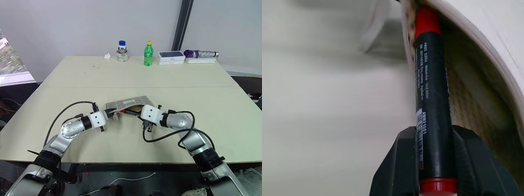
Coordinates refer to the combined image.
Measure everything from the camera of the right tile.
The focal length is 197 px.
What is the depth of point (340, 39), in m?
0.154
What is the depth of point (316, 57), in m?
0.137
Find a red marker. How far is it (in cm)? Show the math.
Location: (430, 98)
Opposite edges: (415, 104), (448, 102)
Size in pixels = √((448 − 415)² + (104 − 102)²) = 33 px
Real size ≈ 1.7 cm
Depth = focal length × real size ÷ size in pixels = 197 × 1.7 ÷ 33 = 10.1 cm
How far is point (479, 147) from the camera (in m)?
0.074
